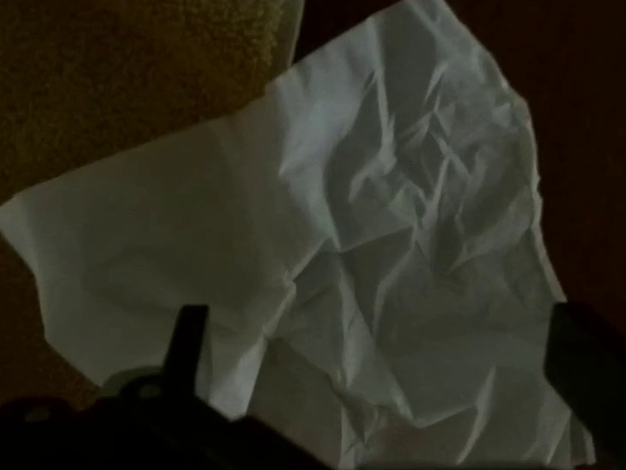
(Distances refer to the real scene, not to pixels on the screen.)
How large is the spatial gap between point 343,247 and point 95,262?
0.078 metres

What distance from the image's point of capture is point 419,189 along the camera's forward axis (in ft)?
0.691

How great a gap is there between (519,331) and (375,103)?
0.096 meters

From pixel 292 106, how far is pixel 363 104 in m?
0.025

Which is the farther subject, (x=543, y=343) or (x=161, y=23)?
(x=543, y=343)

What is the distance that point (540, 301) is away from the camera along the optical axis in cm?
22.9

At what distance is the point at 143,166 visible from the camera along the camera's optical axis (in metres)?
0.193

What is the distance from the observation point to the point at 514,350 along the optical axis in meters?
0.228

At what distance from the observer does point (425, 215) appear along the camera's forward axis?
0.699 ft

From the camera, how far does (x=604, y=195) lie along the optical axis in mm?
252

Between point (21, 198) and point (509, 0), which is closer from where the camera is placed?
point (21, 198)

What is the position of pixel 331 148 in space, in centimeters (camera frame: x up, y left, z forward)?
(2.7, -0.5, 19.7)

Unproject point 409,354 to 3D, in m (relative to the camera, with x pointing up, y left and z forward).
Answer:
(-0.041, -0.033, 0.220)

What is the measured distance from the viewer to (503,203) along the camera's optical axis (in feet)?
0.725

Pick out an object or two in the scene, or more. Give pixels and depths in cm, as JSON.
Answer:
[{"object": "paper towel", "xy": [415, 213], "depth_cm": 21.1}]

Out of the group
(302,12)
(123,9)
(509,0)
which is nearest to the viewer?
(123,9)

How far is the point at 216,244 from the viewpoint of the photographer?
194mm

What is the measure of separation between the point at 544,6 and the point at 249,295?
0.151 metres
